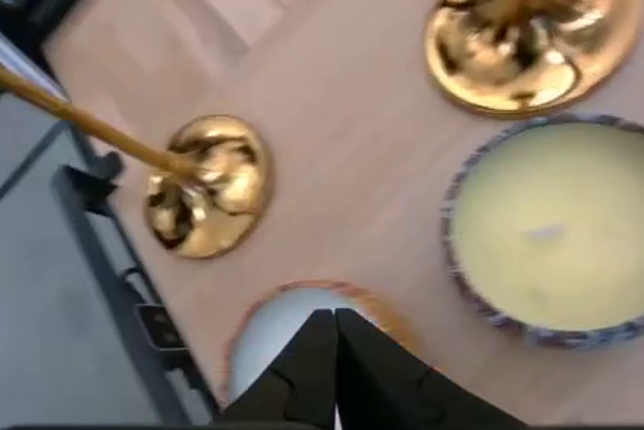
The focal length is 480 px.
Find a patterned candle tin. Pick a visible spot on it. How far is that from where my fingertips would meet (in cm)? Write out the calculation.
Where the fingertips would meet: pixel (331, 327), depth: about 10.9 cm
Patterned candle tin: pixel (578, 339), depth: about 11.4 cm
Forward = object depth - fingertip depth = 11.4 - 10.9 = 0.5 cm
Right of the fingertips: about 6.1 cm
Down from the fingertips: about 0.4 cm
Straight-line distance = sqrt(forward^2 + right^2 + down^2) = sqrt(0.5^2 + 6.1^2 + 0.4^2) = 6.1 cm
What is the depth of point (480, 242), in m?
0.132
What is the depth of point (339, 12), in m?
0.206
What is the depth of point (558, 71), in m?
0.154
